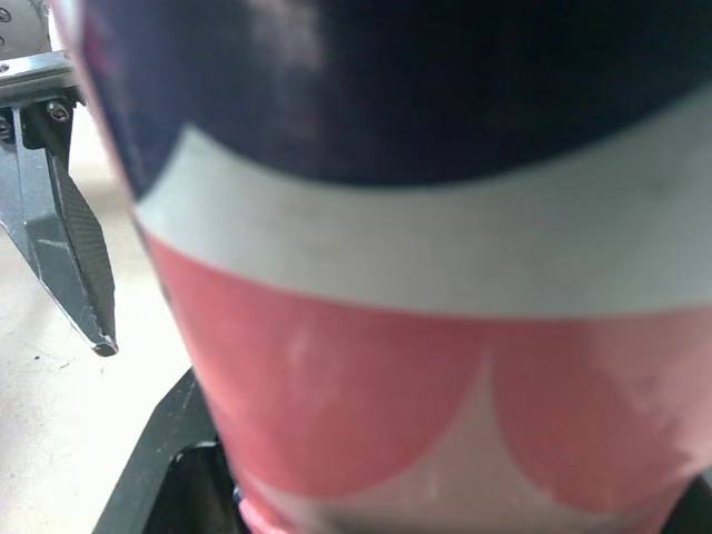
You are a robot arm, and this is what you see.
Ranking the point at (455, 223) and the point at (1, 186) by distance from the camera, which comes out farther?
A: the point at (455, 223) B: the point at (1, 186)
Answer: B
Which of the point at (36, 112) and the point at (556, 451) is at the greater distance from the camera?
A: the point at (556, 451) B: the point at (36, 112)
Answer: B
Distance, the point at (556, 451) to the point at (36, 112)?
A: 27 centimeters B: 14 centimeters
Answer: B
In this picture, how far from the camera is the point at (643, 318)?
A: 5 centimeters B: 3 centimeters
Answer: A
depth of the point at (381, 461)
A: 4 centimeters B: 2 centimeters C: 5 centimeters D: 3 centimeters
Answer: C
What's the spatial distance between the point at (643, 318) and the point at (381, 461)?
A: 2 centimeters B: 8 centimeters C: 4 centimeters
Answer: C
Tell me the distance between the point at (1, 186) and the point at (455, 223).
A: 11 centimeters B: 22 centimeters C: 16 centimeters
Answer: A
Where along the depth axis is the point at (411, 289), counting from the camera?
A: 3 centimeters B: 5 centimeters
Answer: B
